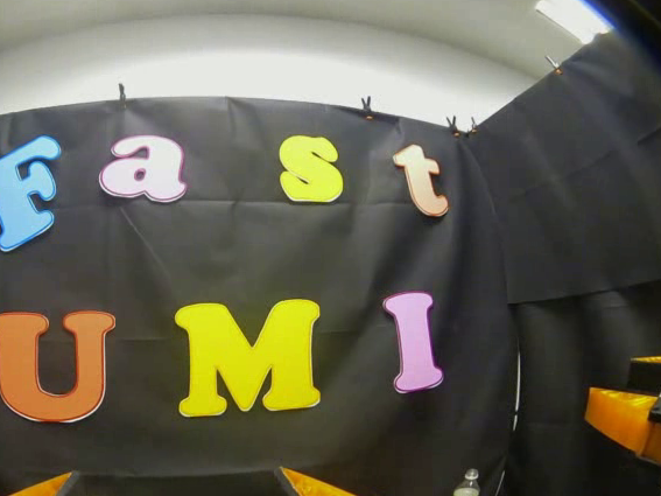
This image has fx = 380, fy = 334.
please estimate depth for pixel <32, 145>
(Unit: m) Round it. ~0.74 m.
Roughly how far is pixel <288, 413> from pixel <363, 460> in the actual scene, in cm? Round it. ~26 cm.
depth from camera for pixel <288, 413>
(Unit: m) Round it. ~0.79 m.
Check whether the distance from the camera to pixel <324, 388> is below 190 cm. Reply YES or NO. YES.
